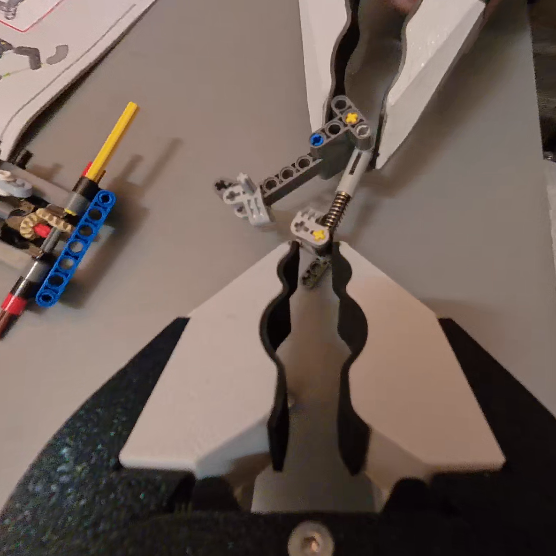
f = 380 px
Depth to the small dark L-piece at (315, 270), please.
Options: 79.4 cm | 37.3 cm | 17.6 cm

17.6 cm

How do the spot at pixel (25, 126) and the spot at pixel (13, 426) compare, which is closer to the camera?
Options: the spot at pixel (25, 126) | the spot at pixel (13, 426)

the spot at pixel (13, 426)

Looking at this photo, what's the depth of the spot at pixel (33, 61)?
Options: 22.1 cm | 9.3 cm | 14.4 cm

22.1 cm

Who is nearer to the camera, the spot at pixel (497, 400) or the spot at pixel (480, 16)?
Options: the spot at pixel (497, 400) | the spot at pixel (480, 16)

the spot at pixel (497, 400)

